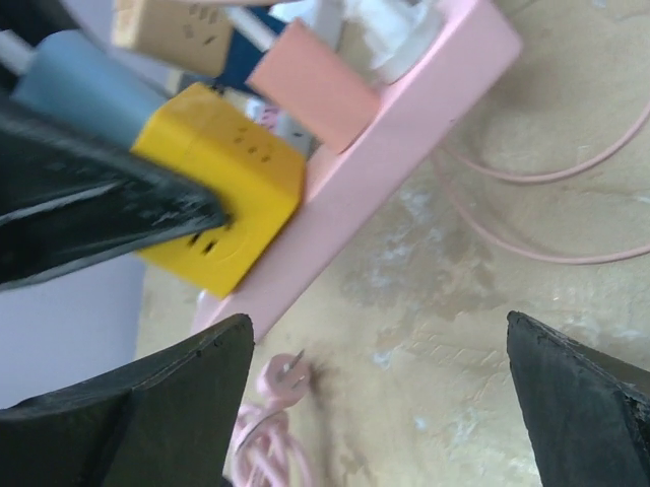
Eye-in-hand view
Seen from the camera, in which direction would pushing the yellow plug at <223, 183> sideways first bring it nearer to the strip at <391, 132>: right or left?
right
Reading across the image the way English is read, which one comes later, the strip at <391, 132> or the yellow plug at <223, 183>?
the strip
